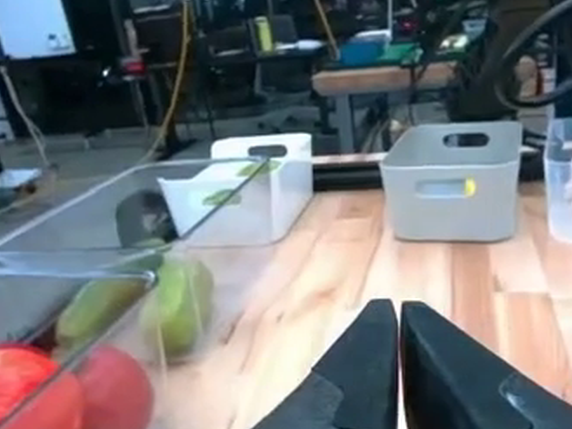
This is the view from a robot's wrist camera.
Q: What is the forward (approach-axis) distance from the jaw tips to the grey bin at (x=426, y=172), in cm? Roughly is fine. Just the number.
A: 43
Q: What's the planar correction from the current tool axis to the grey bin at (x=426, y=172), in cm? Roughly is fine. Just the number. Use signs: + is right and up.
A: [7, -7]
